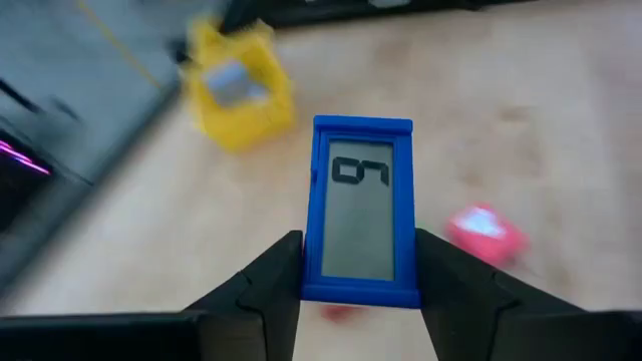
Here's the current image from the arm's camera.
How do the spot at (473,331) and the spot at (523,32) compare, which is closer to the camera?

The spot at (473,331).

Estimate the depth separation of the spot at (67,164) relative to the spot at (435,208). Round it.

~185 centimetres.

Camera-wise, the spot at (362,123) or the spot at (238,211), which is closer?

The spot at (362,123).

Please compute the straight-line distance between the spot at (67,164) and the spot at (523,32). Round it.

~260 centimetres.

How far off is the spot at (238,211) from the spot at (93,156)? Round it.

~229 centimetres.

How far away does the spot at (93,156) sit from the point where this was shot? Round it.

~211 centimetres.

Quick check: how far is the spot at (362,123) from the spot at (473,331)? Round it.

~7 centimetres.

